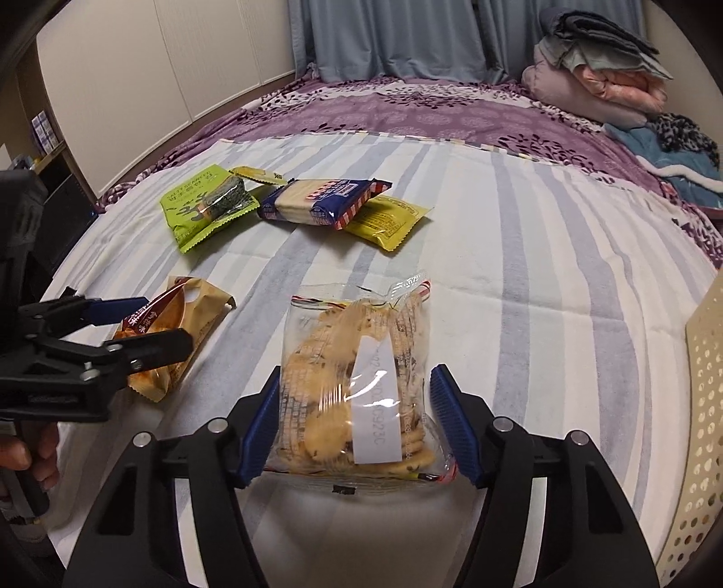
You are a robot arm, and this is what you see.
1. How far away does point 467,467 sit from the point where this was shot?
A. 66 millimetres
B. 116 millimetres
A. 66 millimetres
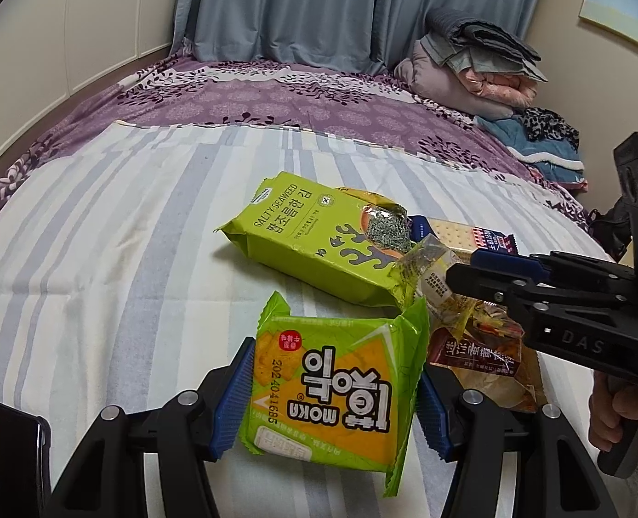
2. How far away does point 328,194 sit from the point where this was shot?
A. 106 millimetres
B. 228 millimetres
B. 228 millimetres
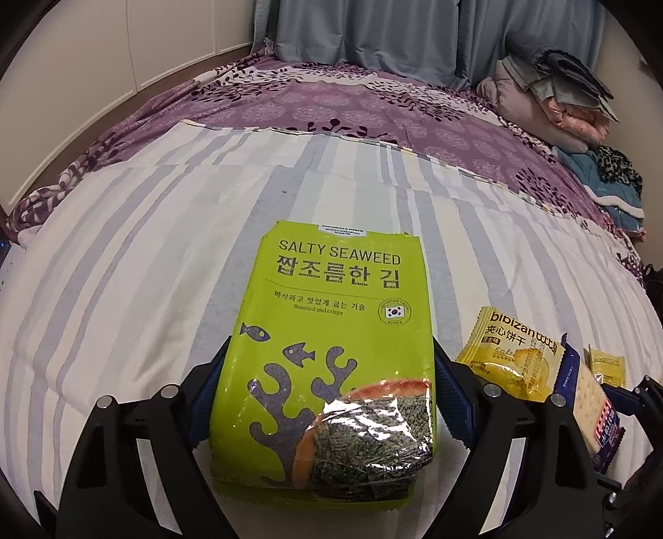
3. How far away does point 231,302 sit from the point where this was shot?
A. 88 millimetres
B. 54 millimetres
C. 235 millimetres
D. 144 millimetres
D. 144 millimetres
